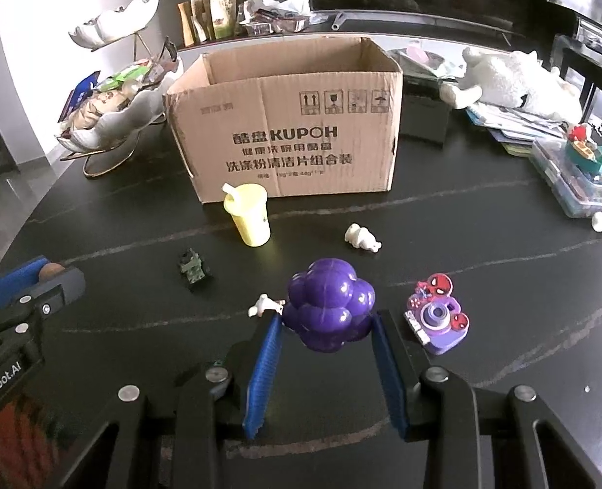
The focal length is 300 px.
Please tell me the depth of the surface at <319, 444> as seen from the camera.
I'd say 18.5 centimetres.
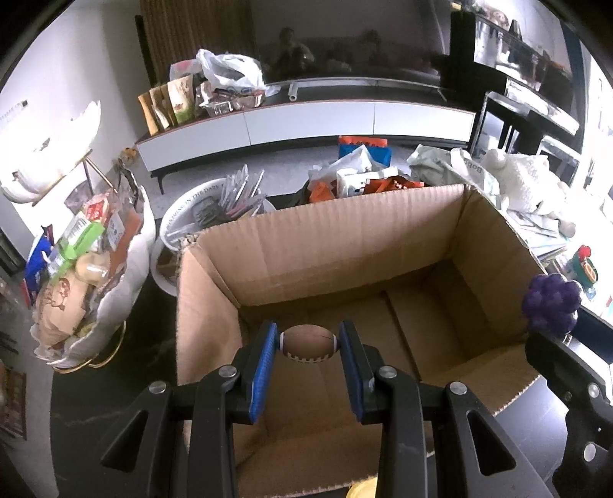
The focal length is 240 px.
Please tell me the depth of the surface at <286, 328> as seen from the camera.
I'd say 24.2 centimetres.
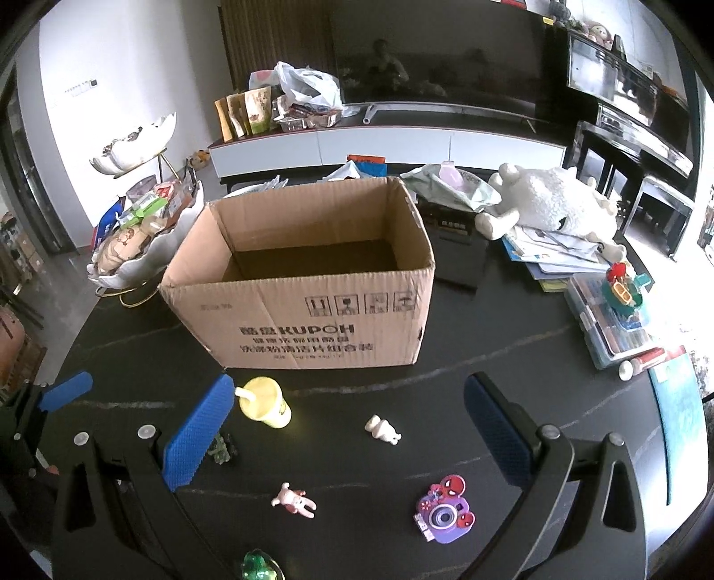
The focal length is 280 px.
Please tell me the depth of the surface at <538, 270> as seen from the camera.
I'd say 34.5 centimetres.
